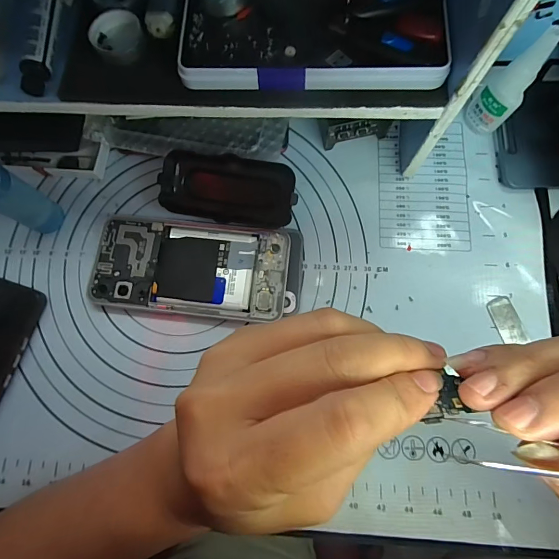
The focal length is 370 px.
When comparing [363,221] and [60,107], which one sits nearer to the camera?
[60,107]

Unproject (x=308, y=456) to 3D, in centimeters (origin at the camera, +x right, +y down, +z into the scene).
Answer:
(0.8, 5.2, 11.4)

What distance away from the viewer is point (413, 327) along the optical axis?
11.85 inches

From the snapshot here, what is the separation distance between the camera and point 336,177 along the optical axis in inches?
12.79

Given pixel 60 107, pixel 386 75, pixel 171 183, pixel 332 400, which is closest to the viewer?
pixel 332 400

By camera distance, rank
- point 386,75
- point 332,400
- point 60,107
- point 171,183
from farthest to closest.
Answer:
point 171,183
point 60,107
point 386,75
point 332,400

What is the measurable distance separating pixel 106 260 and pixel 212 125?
146 millimetres

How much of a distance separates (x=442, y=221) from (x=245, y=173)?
171mm

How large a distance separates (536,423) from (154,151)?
0.312 meters

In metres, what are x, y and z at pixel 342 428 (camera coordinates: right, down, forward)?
(0.018, 0.043, 0.113)

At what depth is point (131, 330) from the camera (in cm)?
30.3

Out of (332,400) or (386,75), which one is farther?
(386,75)

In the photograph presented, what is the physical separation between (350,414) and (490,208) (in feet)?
0.902

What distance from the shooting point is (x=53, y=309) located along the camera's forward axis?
0.306m

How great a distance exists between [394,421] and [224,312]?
0.628 ft

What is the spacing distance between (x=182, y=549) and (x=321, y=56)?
0.568 m

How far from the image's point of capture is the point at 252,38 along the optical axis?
232 millimetres

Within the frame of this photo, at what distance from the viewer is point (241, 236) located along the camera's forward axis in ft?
1.008

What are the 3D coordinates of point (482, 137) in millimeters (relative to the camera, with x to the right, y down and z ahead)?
(179, -126, 326)

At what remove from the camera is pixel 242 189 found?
30.6 cm

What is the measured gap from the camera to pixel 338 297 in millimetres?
306

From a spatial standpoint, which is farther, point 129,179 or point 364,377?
point 129,179

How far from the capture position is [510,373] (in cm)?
13.2
